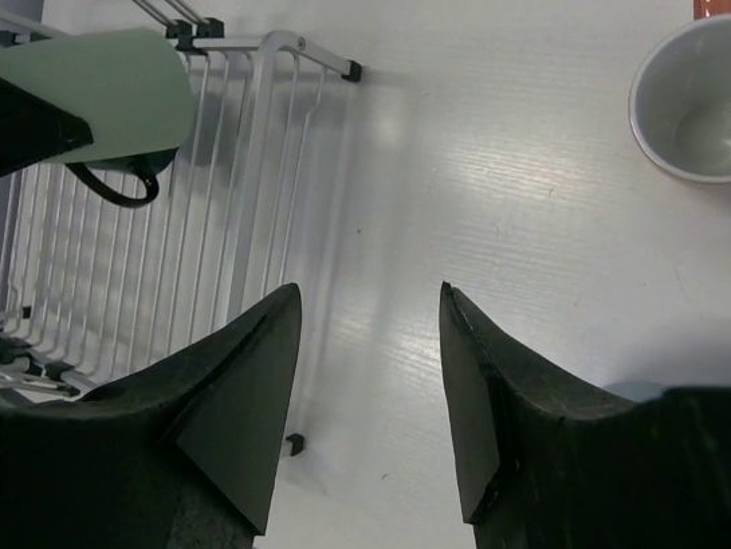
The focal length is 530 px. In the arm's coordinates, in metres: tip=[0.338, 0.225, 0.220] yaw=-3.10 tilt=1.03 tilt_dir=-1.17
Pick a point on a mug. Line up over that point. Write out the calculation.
Mug: pixel (716, 98)
Going straight down, the gripper lands at: (551, 280)
Offset right in the picture ≈ 0.090 m
Offset up in the picture ≈ 0.096 m
Picture right, in the arm's axes = (cos(yaw), sin(yaw)) = (cos(-3.10), sin(-3.10)) = (-0.999, -0.042)
Picture up, in the arm's axes = (-sin(yaw), cos(yaw)) = (0.042, -0.999)
Move = offset right × picture right + offset up × picture up = 0.090 × (-0.999, -0.042) + 0.096 × (0.042, -0.999) = (-0.086, -0.100) m
Target = tip + move = (0.338, 0.225) + (-0.086, -0.100) = (0.252, 0.125) m
Length of the move = √((-0.086)² + (-0.100)²) = 0.132 m
Lined up before the move (within 0.02 m)? 0.132 ≥ 0.02, so no
